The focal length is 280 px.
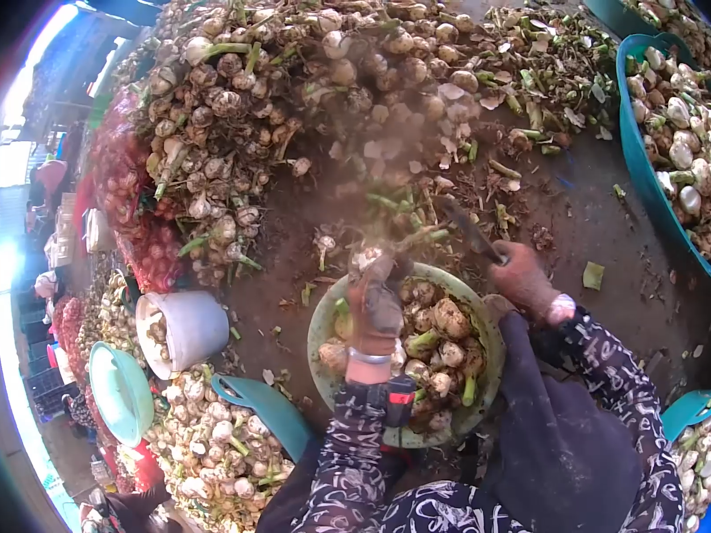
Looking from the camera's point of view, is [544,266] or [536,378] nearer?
[536,378]

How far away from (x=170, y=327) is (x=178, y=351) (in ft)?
0.216

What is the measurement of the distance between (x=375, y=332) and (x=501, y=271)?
0.176 metres

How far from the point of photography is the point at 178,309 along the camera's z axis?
1.980ft

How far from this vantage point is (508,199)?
45.6 cm

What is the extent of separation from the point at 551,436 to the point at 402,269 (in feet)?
0.869

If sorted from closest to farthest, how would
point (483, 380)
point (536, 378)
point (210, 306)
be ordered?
point (536, 378) → point (483, 380) → point (210, 306)

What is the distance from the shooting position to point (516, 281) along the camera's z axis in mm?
299

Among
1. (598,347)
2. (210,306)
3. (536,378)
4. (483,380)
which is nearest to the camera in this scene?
(536,378)

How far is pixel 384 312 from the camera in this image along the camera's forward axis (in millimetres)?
332

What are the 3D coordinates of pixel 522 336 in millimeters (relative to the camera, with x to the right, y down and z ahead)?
(178, 74, 248)

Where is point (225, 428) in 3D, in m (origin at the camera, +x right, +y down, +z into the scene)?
(-0.287, 0.337, 0.464)

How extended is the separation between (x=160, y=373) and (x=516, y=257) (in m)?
0.884

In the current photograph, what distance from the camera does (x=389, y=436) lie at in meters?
0.461

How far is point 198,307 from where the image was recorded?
0.673m

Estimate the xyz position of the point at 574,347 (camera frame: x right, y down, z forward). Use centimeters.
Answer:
(26.9, 9.8, 24.8)

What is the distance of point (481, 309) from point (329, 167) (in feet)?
1.448

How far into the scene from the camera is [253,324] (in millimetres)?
731

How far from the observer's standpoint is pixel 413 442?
0.441 metres

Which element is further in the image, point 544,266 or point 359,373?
point 544,266

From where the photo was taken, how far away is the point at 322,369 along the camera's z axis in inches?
20.48

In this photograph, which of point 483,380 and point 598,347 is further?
point 483,380

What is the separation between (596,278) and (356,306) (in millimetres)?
470
